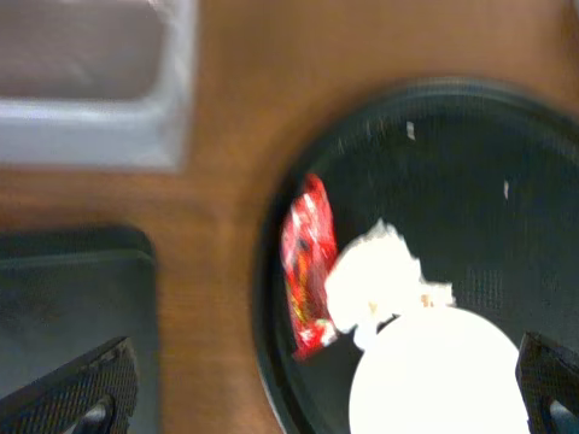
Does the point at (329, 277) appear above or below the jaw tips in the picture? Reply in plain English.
The point at (329, 277) appears above the jaw tips in the picture.
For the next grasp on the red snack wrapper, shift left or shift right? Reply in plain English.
Left.
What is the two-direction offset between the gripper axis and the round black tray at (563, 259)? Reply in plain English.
The in-plane displacement from the gripper axis to the round black tray at (563, 259) amounts to 19.7 centimetres to the right and 10.5 centimetres down.
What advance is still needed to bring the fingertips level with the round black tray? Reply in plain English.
Still 21.0 centimetres.
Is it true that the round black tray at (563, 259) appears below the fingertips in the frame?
No.
